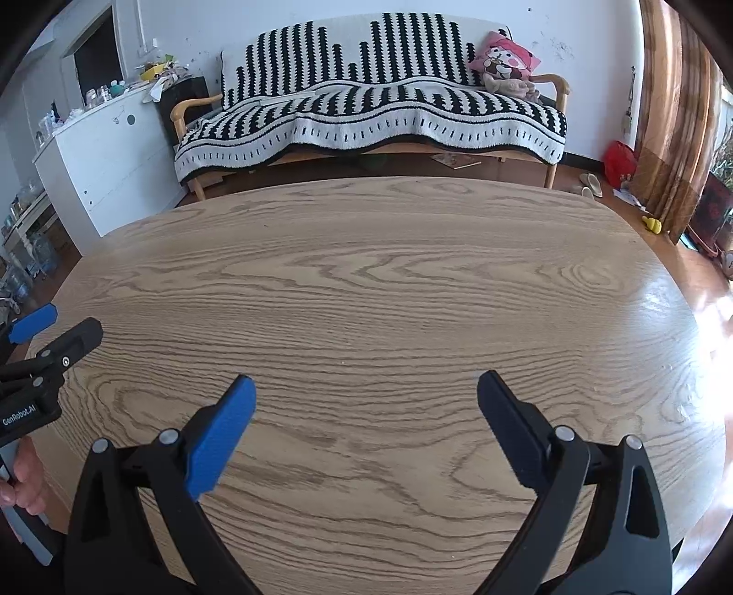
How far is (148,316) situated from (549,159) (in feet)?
4.198

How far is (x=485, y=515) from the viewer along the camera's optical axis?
12.6 cm

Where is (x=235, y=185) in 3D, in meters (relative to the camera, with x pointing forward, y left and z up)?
(1.480, 0.808, 0.701)

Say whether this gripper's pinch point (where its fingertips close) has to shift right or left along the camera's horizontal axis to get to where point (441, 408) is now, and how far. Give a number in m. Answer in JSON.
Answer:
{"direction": "right", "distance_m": 0.050}

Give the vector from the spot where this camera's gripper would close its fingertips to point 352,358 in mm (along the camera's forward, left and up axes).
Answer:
(83, 13, -8)

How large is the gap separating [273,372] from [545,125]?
117.2cm

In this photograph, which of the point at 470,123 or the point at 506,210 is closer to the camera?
the point at 506,210

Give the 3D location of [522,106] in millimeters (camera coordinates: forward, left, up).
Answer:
(748, -579, 729)

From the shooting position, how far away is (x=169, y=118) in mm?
1133

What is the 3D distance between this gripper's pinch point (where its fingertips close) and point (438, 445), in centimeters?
8.1

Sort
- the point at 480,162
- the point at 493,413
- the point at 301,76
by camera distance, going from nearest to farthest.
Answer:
the point at 493,413
the point at 301,76
the point at 480,162

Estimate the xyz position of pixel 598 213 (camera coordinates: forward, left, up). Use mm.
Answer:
(327, -376, 142)

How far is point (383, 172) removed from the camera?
137.5 cm

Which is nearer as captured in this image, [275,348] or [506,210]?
[275,348]

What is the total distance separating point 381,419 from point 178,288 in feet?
0.909

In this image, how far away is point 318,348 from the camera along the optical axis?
0.724 ft

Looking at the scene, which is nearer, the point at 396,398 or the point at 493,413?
the point at 493,413

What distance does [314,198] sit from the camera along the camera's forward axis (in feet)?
1.236

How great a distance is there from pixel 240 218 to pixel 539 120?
107.3cm

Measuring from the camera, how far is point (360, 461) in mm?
161

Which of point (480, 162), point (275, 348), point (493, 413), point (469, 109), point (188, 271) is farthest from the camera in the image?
point (480, 162)

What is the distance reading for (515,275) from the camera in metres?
0.254

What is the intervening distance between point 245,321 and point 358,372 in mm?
118

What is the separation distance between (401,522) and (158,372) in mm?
246

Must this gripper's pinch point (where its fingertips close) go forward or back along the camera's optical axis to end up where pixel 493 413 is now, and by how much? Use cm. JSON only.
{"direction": "back", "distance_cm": 3.7}

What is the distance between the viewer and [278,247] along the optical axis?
311 mm

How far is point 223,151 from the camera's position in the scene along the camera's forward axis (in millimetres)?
901
